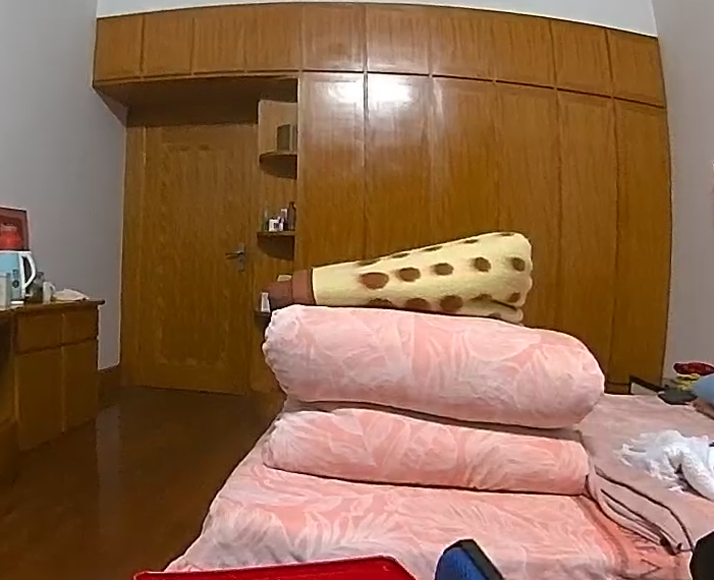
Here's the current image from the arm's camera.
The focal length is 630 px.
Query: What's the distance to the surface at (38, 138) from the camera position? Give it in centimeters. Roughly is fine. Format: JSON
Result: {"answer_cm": 295}
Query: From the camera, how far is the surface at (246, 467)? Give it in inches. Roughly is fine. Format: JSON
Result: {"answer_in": 45}
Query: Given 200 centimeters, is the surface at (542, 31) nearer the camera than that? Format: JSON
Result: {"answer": false}
